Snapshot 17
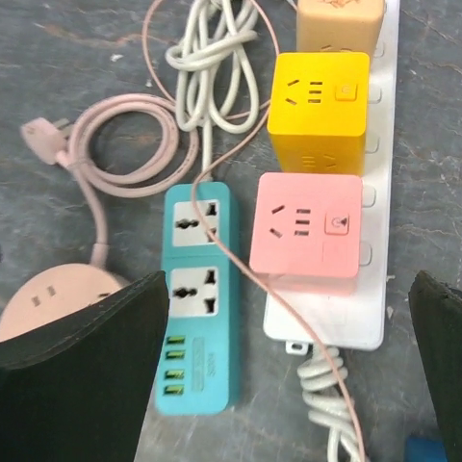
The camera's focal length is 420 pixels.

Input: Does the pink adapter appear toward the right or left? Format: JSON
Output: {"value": "right"}
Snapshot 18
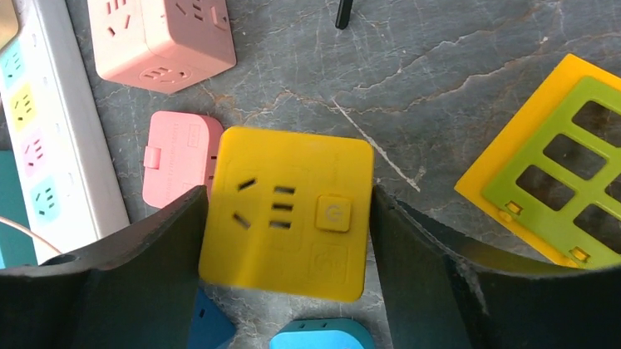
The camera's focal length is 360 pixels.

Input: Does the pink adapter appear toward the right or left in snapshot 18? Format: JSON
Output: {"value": "left"}
